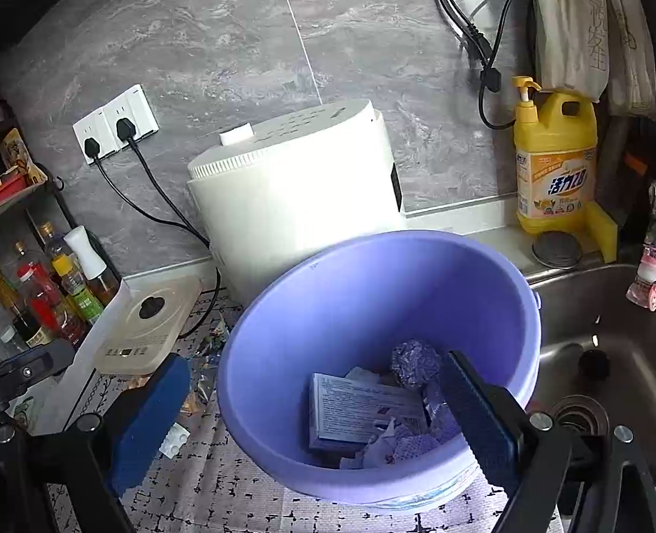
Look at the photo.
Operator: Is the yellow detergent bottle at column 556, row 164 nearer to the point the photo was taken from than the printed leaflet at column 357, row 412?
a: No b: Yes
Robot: a
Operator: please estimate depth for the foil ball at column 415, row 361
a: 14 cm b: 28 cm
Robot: b
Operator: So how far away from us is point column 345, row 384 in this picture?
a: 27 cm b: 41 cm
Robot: a
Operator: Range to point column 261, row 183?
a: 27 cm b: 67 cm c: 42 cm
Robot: a
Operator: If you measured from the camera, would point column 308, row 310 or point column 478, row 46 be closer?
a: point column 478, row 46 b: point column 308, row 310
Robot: b
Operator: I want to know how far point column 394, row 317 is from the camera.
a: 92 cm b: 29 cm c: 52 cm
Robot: b
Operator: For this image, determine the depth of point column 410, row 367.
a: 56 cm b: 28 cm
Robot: b
